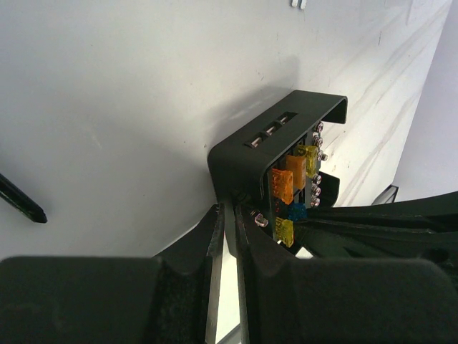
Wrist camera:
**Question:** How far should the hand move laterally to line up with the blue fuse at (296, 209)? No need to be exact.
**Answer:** 5 cm to the right, approximately.

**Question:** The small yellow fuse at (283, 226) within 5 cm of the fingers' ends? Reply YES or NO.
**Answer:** YES

